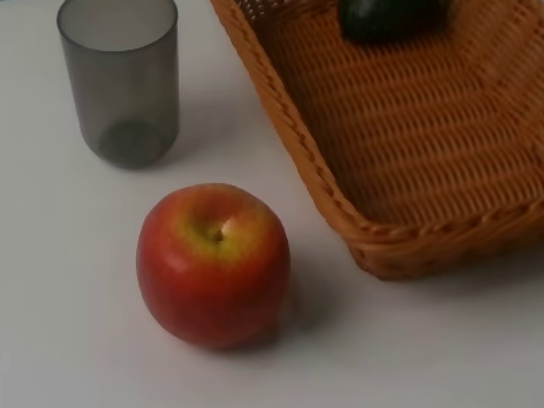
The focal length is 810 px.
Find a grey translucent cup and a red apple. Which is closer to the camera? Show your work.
Grey translucent cup: at (117, 72), depth ≈ 44.3 cm
Red apple: at (213, 264), depth ≈ 37.6 cm
Comparison: 37.6 < 44.3
Closer to the camera: red apple
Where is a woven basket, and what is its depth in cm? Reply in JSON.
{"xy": [457, 243], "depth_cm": 39.1}
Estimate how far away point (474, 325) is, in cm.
43.4
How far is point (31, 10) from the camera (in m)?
0.610
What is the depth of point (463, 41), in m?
0.555
